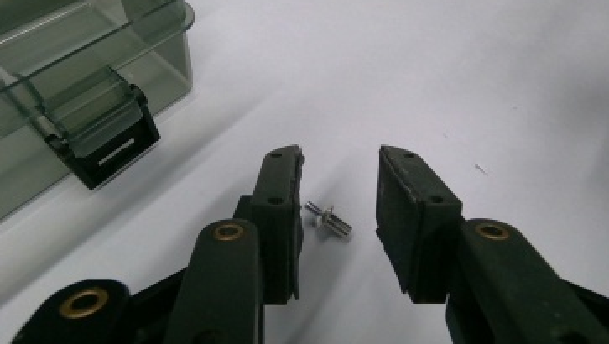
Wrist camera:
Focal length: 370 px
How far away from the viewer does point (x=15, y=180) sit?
10.2 centimeters.
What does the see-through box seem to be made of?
It seems to be made of clear plastic.
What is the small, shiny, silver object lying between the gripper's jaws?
It looks like a small metal screw or similar fastener.
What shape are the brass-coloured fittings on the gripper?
They are round, like small rings.
